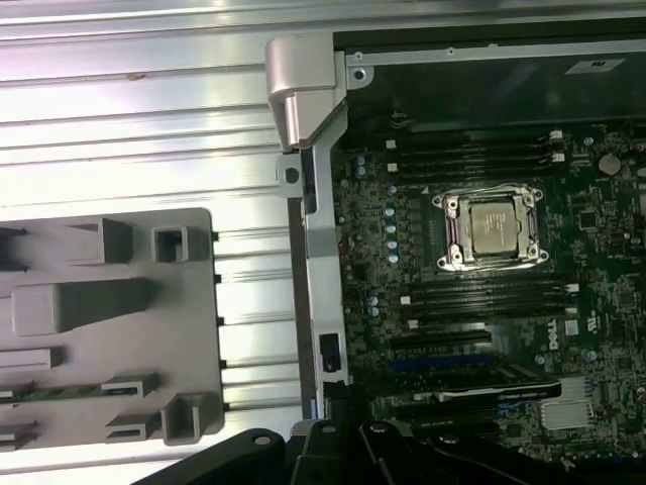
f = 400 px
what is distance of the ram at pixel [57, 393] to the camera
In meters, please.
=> About 0.352 m
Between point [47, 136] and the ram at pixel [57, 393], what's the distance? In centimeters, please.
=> About 23.7 cm
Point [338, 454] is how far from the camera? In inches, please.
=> About 4.0 in
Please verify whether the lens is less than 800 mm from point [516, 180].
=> Yes
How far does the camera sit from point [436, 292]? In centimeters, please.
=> About 35.7 cm
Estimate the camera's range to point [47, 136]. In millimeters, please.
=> About 375 mm
